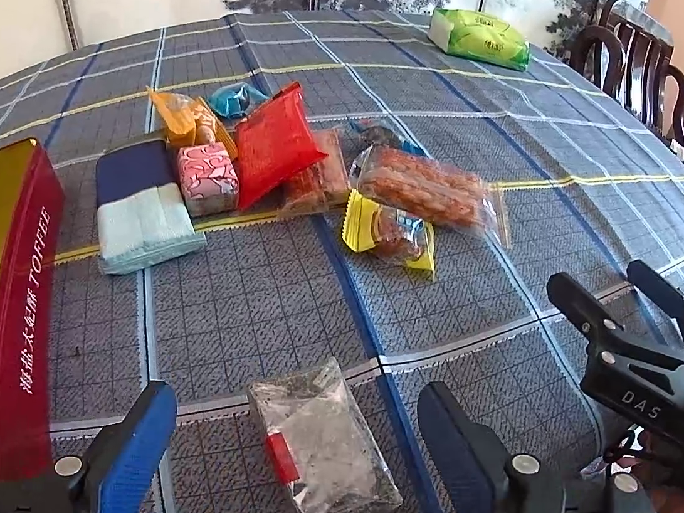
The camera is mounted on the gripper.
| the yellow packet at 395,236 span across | 0.028 m |
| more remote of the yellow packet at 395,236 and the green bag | The green bag |
